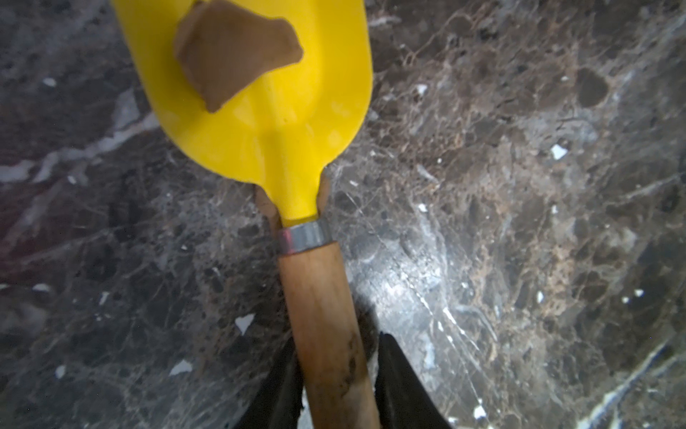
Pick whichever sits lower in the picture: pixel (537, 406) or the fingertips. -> Pixel (537, 406).
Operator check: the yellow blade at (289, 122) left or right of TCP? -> Left.
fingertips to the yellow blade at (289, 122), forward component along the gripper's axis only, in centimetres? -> ~2 centimetres.
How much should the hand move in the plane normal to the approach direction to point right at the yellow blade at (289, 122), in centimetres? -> Left: 2 centimetres, up: 8 centimetres.
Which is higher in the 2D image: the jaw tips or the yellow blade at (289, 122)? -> The yellow blade at (289, 122).
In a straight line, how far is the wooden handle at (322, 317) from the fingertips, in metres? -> ~0.03 metres.
